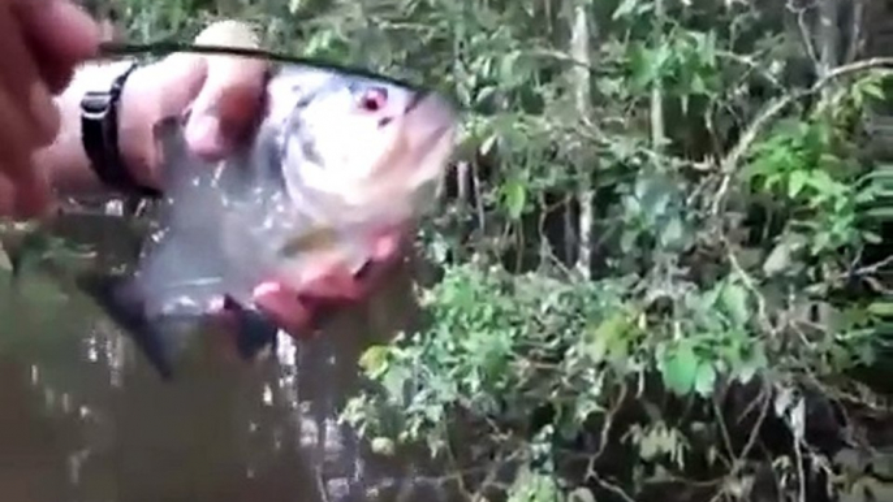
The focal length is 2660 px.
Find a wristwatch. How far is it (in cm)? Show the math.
Position in the image: (108, 138)
Endpoints: (98, 91), (120, 191)
Apparent span = sqrt((120 - 98)**2 + (191 - 91)**2) = 102 px
True span ~ 5.3 cm
Distance from the camera = focal length * true span / apparent span = 2660 * 5.3 / 102 = 138.2 cm
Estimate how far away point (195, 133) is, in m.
1.381
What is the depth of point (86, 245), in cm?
179.7
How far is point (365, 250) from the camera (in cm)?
140.1
